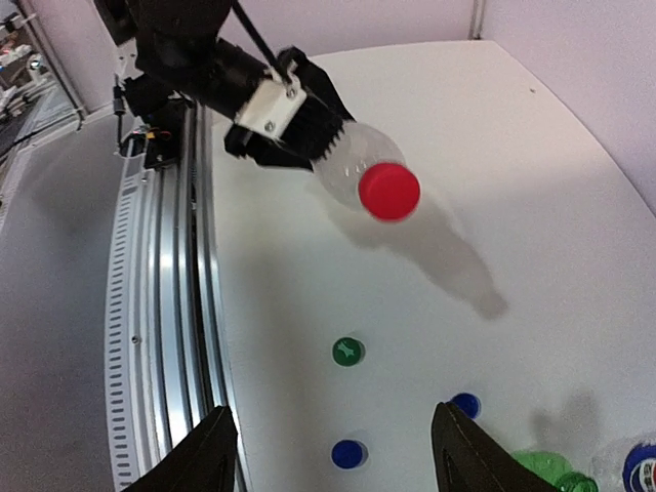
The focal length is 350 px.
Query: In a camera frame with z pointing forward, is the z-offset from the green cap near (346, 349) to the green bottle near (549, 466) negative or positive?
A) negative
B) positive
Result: A
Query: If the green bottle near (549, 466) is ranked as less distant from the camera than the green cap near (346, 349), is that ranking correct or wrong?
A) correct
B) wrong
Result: A
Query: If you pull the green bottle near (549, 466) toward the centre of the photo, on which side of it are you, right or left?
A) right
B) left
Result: B
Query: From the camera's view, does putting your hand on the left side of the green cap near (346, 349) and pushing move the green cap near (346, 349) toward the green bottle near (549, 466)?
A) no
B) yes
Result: B
